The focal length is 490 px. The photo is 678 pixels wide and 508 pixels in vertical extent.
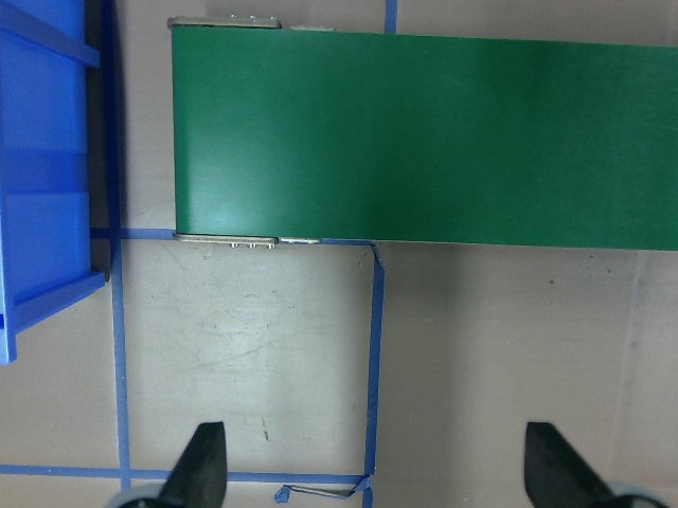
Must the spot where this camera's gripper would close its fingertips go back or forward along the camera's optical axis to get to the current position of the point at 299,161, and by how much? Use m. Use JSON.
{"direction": "forward", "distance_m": 0.208}

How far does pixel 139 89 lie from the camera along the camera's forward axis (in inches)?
16.66

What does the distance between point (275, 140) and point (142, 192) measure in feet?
0.494

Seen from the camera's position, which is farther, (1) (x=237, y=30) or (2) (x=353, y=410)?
(2) (x=353, y=410)

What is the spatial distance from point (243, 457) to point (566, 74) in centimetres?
44.0

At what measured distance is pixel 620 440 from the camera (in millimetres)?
483

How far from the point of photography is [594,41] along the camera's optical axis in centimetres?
42.0

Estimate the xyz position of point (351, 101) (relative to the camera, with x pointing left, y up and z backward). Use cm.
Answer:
(-0.7, 11.4, -36.2)

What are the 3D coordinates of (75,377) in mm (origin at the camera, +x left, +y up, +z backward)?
(253, -116, -467)

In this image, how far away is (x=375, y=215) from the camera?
14.71 inches

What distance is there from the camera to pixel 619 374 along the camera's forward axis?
471mm

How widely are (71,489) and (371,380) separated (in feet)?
1.044

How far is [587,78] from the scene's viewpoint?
36.1 cm

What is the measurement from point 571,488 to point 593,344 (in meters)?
0.397

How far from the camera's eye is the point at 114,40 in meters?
0.416

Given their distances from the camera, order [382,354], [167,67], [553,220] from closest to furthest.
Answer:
[553,220] → [167,67] → [382,354]

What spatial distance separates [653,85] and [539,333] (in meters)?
0.229

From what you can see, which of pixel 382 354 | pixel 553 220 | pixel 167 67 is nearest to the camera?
pixel 553 220

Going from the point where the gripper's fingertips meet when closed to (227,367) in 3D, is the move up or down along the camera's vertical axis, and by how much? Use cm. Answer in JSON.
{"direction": "down", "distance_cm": 4.9}

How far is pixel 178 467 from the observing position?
0.119 metres

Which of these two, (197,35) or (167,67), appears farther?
(167,67)

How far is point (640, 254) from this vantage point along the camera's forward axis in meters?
0.452

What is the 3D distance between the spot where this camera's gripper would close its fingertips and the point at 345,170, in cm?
24.2

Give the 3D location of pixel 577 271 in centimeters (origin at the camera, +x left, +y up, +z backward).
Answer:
(-21.8, -1.4, -45.4)

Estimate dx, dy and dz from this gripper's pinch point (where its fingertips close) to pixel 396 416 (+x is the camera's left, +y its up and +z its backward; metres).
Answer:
(-0.041, -0.098, -0.316)

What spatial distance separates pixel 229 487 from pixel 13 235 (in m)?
0.311
